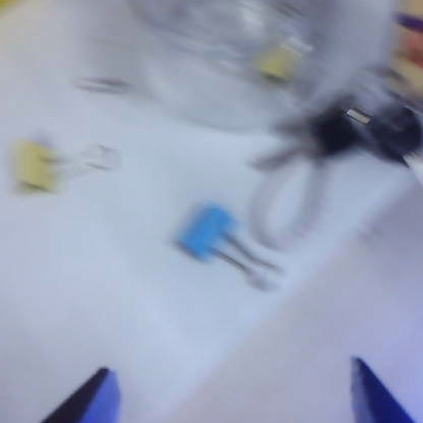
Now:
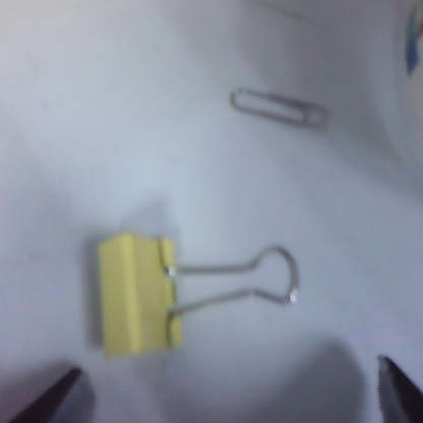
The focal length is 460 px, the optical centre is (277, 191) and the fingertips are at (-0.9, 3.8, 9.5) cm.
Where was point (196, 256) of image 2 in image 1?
[58, 153]
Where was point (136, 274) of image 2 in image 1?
[26, 155]
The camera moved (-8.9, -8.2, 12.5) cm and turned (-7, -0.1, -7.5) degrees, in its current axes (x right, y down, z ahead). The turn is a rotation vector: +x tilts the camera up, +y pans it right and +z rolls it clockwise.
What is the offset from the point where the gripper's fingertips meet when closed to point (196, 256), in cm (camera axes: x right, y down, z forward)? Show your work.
Same point in image 1: (58, 153)
Lens distortion: small
With the camera's turn undone = (58, 153) rotated by (7, 0.1, 7.5) degrees = (65, 67)
Disparity in y = 67 - 256 = -189 px
Pixels from centre = 67 - 191 = -124 px
Depth = (focal length * move down - pixels from centre * move ahead) / disparity = (460 * (-8.2) - (-124) * 12.5) / (-189) = (-3772 - (-1550)) / (-189) = -2222 / (-189) = 11.8 cm
Right of the camera = (x - centre x) * depth / focal length = (196 - 277) * 11.8 / 460 = -2.1 cm
Down from the camera = (y - centre y) * depth / focal length = (256 - 191) * 11.8 / 460 = 1.7 cm
From the fingertips = (right, down, depth) - fingertips = (-2.1, 1.7, 11.8) - (-0.9, 3.8, 9.5) = (-1.2, -2.1, 2.3) cm
Would closing now pinch that exact spot? no
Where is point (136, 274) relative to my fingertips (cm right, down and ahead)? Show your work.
Same point in image 1: (26, 155)
Lens distortion: small
With the camera's turn undone = (26, 155) rotated by (7, 0.1, 7.5) degrees = (32, 64)
Disparity in y = 64 - 274 = -210 px
Pixels from centre = 64 - 191 = -127 px
Depth = (focal length * move down - pixels from centre * move ahead) / disparity = (460 * (-8.2) - (-127) * 12.5) / (-210) = (-3772 - (-1587.5)) / (-210) = -2184.5 / (-210) = 10.4 cm
Right of the camera = (x - centre x) * depth / focal length = (136 - 277) * 10.4 / 460 = -3.2 cm
Down from the camera = (y - centre y) * depth / focal length = (274 - 191) * 10.4 / 460 = 1.9 cm
From the fingertips = (right, down, depth) - fingertips = (-3.2, 1.9, 10.4) - (-0.9, 3.8, 9.5) = (-2.3, -1.9, 0.9) cm
Would closing now pinch that exact spot? no
